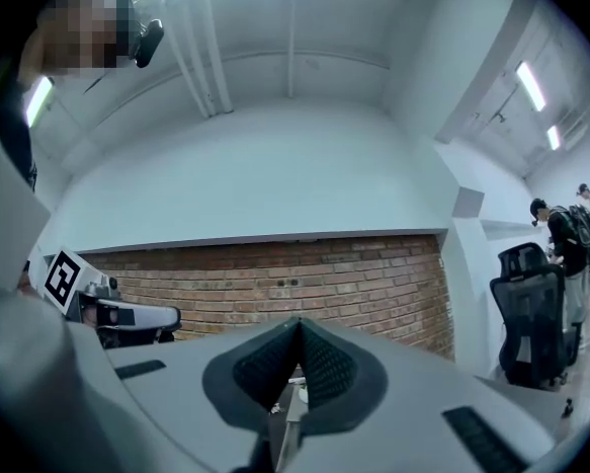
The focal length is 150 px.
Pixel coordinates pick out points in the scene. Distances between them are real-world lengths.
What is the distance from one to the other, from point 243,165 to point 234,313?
89.8 cm

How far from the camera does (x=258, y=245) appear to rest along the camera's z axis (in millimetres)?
874

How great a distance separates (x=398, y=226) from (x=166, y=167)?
67.34 inches

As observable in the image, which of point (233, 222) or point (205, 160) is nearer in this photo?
point (233, 222)

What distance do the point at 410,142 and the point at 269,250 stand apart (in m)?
1.508

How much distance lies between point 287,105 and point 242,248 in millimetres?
1453

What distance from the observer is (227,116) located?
120.8 cm

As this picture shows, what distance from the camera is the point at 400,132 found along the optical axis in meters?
1.173

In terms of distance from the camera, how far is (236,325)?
0.700 metres

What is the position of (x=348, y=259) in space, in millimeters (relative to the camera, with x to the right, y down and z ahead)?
(309, 133, 841)

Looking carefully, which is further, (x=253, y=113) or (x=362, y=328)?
(x=253, y=113)

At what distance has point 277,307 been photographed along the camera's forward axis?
0.743 meters

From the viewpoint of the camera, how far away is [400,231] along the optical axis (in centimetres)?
79.7

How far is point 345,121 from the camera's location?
1.180m

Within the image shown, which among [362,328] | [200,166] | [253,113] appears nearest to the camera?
[362,328]

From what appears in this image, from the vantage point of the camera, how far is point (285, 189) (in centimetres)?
85.8

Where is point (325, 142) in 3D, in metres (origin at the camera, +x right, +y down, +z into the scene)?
(0.223, -0.706, 1.036)

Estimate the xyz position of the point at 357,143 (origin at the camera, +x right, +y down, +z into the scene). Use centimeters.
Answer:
(48.6, -73.6, 105.0)

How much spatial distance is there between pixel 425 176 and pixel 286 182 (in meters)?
1.054

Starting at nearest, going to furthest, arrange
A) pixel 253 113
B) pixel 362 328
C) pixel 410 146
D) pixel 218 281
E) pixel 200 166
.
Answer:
pixel 362 328, pixel 218 281, pixel 200 166, pixel 410 146, pixel 253 113

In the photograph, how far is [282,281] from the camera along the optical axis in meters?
0.797

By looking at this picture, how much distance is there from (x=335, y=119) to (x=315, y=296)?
4.850 feet

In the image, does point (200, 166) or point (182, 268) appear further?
point (200, 166)
